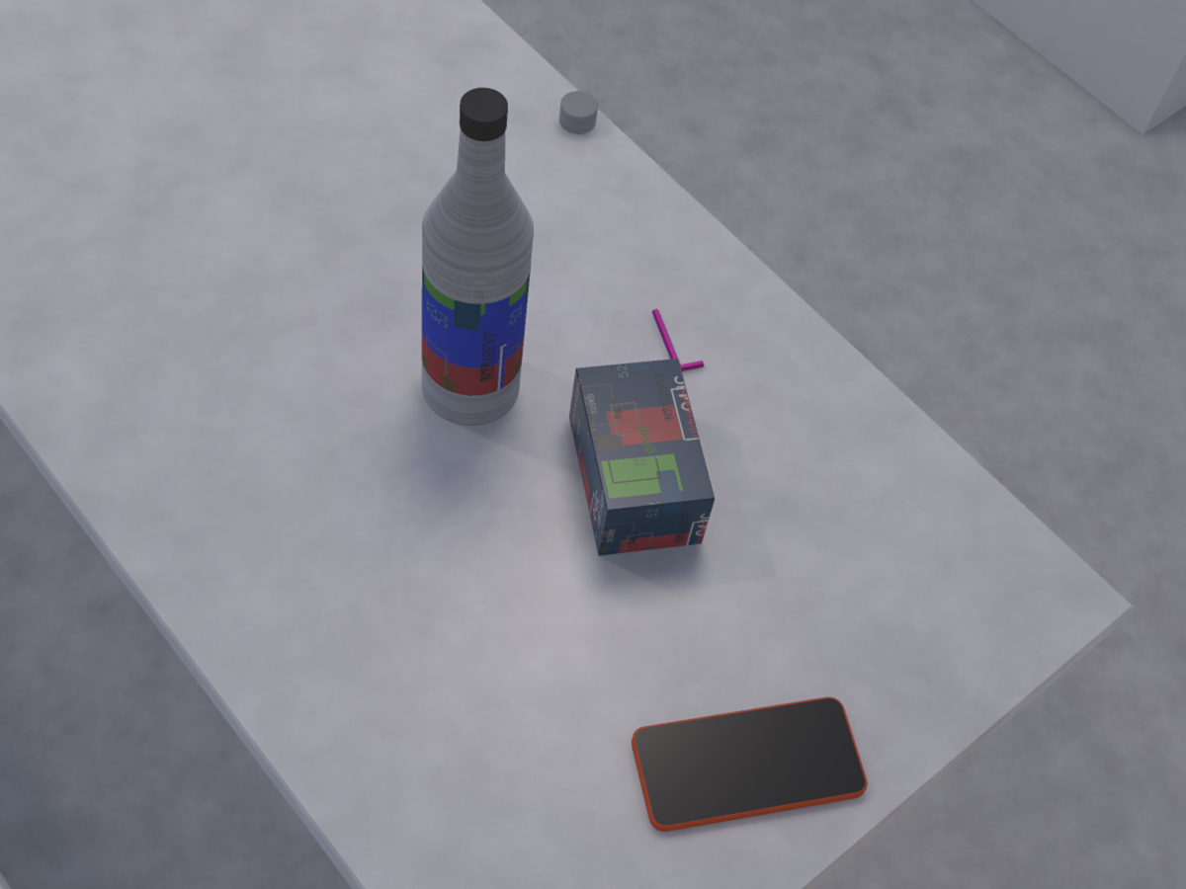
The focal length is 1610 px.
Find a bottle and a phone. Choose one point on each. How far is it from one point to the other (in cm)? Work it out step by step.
Bottle: at (475, 275), depth ≈ 107.5 cm
Phone: at (747, 764), depth ≈ 108.5 cm
Difference in the image plane ≈ 37.7 cm
Depth difference = 108.5 - 107.5 = 1.0 cm
Straight-line distance = √(difference in the image plane² + depth difference²) = √(37.7² + 1.0²) = 37.7 cm
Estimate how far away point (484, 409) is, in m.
1.210
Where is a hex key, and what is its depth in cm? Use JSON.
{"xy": [669, 343], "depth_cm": 128.0}
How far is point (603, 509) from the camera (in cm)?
113.2
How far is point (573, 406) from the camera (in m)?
1.211
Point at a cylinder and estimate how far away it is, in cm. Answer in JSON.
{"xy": [578, 112], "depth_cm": 139.0}
